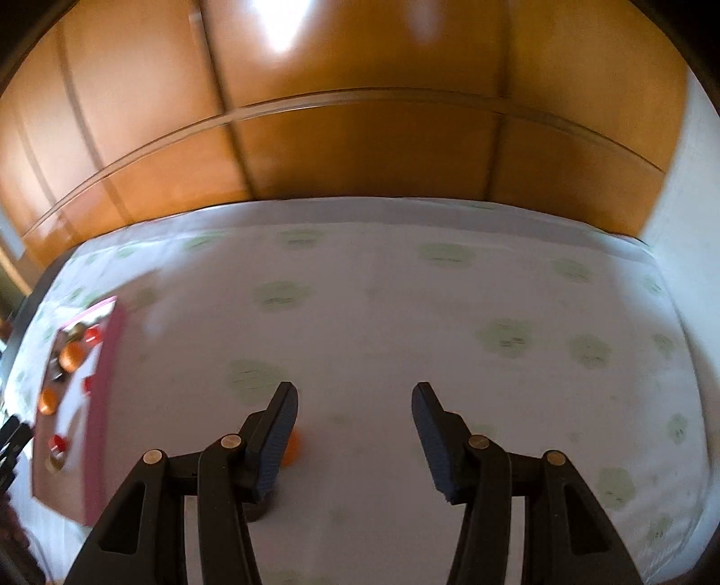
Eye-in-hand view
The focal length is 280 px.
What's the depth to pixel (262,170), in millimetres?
Around 392 millimetres.
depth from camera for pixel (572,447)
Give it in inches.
Around 6.6 inches.
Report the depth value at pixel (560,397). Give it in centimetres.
Around 19.9 centimetres.
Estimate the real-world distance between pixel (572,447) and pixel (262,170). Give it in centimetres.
Around 54.3 centimetres.
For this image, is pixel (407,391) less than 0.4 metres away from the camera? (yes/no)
Yes.
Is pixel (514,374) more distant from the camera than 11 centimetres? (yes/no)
Yes.
